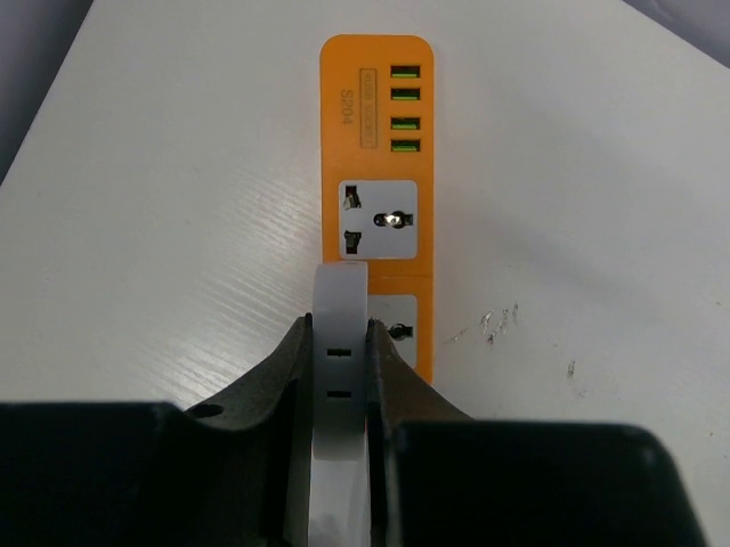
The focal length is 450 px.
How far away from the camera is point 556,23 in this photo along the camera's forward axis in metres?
0.219

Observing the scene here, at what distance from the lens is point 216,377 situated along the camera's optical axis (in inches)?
8.82

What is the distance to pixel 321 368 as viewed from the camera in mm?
129

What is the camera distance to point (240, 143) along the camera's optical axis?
0.215 m

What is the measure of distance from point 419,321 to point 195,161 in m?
0.131

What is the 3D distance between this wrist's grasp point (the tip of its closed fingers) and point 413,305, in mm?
57

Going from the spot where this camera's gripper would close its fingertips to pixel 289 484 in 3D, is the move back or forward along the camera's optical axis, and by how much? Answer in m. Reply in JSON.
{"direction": "back", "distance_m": 0.075}

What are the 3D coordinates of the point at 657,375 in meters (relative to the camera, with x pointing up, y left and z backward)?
(-0.053, -0.158, -0.237)

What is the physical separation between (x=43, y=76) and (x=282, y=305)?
156 millimetres

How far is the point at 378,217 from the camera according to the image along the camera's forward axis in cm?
19.4

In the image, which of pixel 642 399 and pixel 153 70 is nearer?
pixel 153 70

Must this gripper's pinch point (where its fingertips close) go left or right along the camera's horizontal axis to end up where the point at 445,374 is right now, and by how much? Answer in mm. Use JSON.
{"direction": "right", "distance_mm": 48}

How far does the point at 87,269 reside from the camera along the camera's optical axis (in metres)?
0.216

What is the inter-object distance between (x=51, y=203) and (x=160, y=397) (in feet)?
0.353

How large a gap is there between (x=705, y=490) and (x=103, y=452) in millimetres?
316

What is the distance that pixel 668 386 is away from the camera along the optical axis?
0.238 meters

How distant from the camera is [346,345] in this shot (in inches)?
5.12

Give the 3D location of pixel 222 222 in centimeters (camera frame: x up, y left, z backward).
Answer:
(2.6, 6.9, -21.8)

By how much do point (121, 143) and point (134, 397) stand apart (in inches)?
4.92

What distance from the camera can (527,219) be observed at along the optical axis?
0.742 feet

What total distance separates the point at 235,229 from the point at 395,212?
0.263ft

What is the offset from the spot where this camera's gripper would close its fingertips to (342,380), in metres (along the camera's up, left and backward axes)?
(-0.012, 0.000, 0.020)

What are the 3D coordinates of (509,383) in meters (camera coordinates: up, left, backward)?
(-0.056, -0.076, -0.233)

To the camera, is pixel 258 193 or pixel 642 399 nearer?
pixel 258 193
